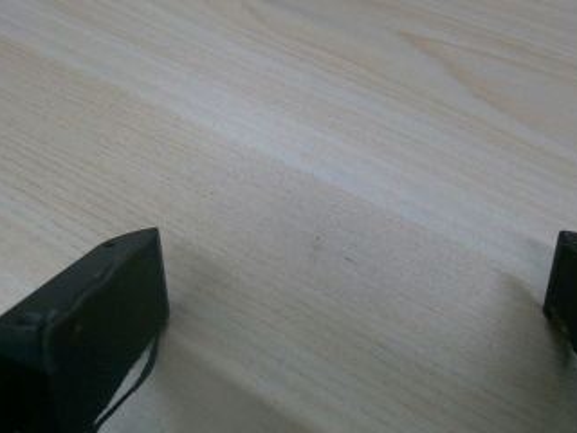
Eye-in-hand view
The distance from the camera to pixel (249, 98) is 15 cm.
The picture puts pixel (446, 331) at a depth of 11 cm.
From the viewpoint of this photo, pixel (238, 143) is 14 cm away.
